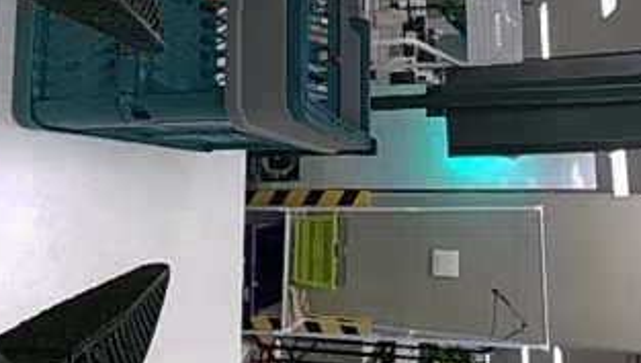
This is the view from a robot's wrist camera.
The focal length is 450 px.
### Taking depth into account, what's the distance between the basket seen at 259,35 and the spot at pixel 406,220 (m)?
2.00 metres.

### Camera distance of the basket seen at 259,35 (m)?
0.31 metres.

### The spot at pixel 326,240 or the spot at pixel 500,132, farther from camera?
The spot at pixel 326,240.

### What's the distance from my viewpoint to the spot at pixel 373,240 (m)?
2.27 metres.

